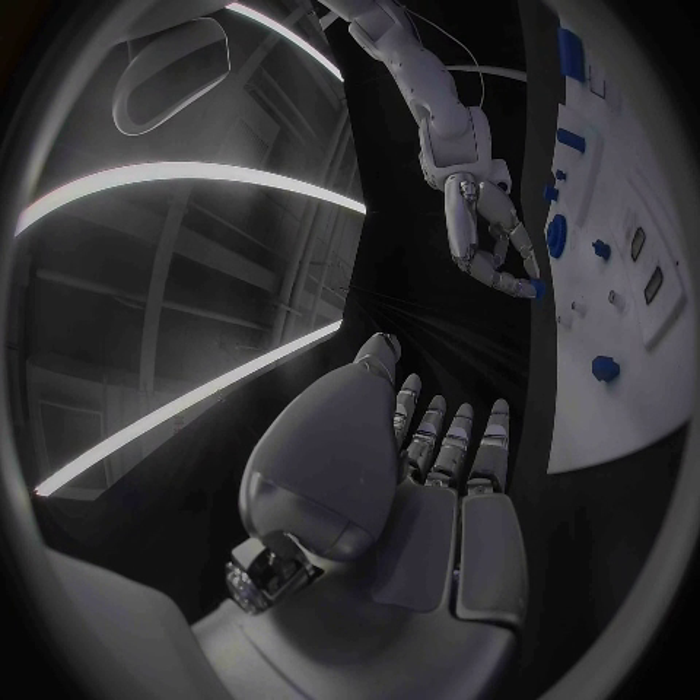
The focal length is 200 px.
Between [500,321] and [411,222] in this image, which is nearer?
[500,321]

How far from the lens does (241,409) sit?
0.853 meters

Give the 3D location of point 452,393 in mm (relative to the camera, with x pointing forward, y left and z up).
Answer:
(906, -495, -167)

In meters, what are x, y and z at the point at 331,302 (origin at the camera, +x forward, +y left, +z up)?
(3.892, 0.423, 0.772)

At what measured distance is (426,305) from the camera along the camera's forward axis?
1.238 meters

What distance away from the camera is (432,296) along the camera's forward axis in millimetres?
1222

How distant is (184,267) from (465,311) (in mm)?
2506

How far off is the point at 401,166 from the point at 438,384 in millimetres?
1164

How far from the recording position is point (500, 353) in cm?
90.6

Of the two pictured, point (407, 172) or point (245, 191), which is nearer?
point (407, 172)

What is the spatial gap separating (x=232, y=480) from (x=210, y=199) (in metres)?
2.206

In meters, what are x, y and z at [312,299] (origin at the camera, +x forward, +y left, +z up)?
(3.442, 0.714, 0.731)

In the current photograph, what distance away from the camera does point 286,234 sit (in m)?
2.623

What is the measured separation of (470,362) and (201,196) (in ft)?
8.540

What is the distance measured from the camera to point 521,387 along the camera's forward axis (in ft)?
2.531

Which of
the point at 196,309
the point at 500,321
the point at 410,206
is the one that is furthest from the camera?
the point at 196,309

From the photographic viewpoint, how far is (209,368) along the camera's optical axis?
7.085ft

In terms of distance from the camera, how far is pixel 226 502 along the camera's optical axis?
20.85 inches

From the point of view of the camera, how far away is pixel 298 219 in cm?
270.3

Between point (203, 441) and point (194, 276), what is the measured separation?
171.3 cm

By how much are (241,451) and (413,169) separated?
161.4cm

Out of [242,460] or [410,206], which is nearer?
[242,460]

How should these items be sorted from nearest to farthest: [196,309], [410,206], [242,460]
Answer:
[242,460], [410,206], [196,309]
